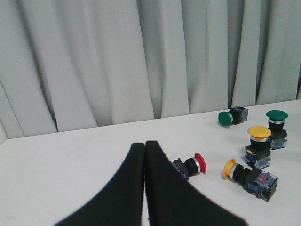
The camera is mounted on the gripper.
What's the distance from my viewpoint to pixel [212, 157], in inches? Approx. 18.6 inches.
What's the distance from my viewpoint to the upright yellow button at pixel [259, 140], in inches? Approx. 15.9 inches.
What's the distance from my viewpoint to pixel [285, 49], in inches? Approx. 24.0 inches.
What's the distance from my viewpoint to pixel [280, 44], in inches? Approx. 23.7 inches.
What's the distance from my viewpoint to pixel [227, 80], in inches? Approx. 25.4 inches.
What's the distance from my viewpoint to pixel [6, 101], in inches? Approx. 23.0 inches.
